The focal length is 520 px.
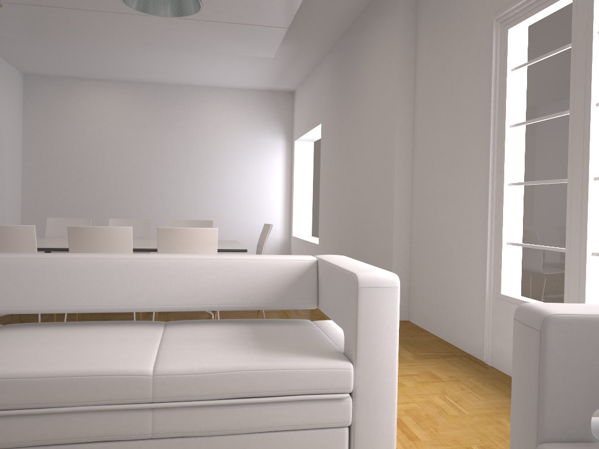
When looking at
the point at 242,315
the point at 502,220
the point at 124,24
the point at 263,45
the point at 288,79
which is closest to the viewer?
the point at 502,220

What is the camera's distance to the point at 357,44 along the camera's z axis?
646 cm

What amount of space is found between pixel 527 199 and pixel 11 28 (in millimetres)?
6567

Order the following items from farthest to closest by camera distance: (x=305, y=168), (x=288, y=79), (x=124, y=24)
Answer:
(x=305, y=168) > (x=288, y=79) > (x=124, y=24)

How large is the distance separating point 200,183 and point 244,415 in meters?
8.80

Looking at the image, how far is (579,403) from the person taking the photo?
1.39 m

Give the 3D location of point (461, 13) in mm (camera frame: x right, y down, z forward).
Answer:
(1327, -1635, 4240)

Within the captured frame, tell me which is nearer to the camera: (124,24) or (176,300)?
(176,300)

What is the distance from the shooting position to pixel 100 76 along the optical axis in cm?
980

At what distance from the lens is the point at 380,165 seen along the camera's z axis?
5.54 m

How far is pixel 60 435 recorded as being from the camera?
5.89 feet

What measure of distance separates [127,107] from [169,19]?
4324 mm

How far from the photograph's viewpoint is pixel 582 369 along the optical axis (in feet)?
4.55

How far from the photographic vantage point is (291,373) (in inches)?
76.4

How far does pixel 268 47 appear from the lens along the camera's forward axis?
7225 millimetres

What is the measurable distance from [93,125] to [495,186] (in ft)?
27.7

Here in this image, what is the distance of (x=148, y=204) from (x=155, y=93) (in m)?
2.20

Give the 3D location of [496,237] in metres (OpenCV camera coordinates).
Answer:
(1.40, 0.17, 3.68)

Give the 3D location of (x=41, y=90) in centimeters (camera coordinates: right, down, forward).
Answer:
(-490, -234, 984)

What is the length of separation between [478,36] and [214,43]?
13.6ft

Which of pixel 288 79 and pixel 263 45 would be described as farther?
pixel 288 79

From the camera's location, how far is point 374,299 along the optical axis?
2.01 metres

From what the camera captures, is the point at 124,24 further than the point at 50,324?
Yes
